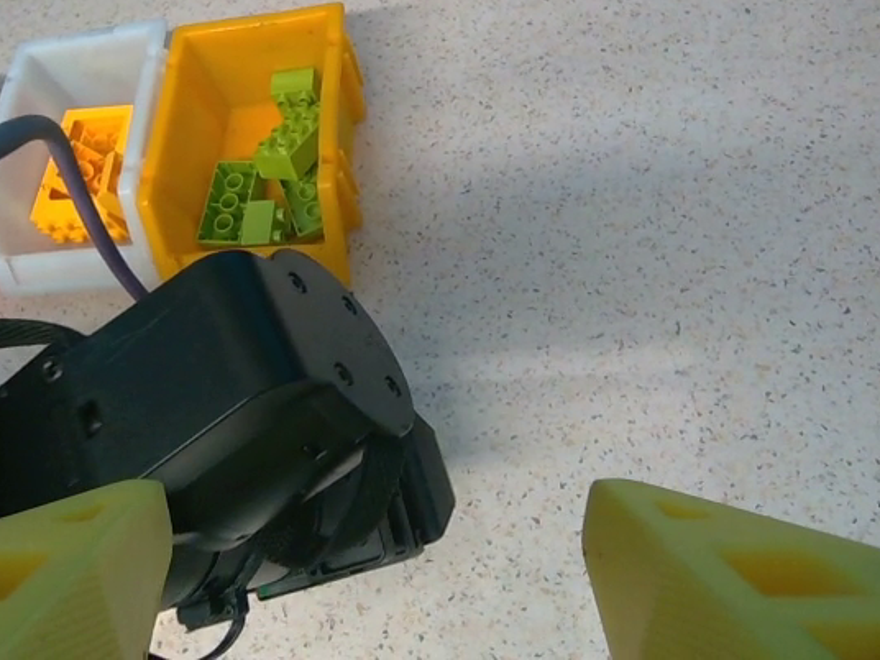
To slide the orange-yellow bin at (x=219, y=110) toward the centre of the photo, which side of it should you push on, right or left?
Left.
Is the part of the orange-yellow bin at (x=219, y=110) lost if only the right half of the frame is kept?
Yes.
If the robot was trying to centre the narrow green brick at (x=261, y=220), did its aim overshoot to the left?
No.
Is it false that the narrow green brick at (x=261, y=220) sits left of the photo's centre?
No.
